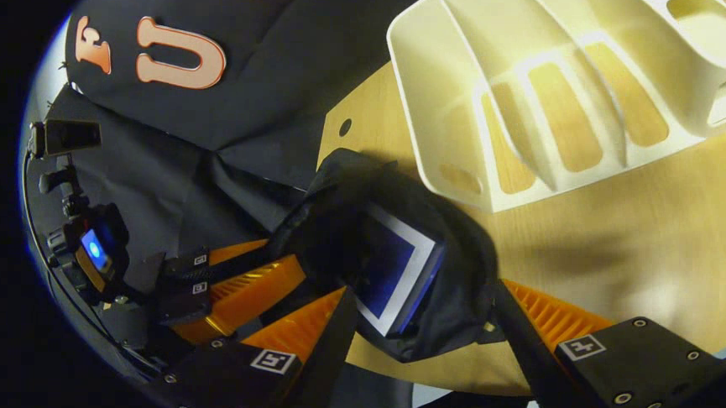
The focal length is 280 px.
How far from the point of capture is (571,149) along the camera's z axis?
0.752 ft

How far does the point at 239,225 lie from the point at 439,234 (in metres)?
0.866

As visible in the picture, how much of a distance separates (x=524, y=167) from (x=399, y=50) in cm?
21.3

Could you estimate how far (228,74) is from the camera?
0.566 m

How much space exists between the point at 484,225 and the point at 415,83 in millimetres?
209

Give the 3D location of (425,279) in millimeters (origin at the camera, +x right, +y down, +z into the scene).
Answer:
(67, 99, 288)

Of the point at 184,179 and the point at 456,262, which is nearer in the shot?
the point at 456,262

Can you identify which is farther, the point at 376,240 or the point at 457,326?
the point at 376,240

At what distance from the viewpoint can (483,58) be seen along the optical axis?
10.66 inches

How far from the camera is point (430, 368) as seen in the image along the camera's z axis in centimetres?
33.6

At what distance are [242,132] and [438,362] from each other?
93.8cm

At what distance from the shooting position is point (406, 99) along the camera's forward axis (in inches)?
9.29

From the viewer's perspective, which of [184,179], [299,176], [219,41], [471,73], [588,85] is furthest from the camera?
[299,176]

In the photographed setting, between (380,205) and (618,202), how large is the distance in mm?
299

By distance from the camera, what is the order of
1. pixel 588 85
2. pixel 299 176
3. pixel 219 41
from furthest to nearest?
pixel 299 176 → pixel 219 41 → pixel 588 85

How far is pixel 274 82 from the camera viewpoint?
0.628m

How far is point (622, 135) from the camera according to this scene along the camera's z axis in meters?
0.173

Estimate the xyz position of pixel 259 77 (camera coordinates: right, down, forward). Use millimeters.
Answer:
(-289, -361, 599)

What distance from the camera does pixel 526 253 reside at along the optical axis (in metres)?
0.266

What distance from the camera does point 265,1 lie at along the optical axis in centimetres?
35.8

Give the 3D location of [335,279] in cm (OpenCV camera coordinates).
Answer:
(-4.5, 13.1, 39.8)

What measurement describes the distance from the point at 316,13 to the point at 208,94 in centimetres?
43.1

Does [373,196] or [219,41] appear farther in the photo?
[219,41]
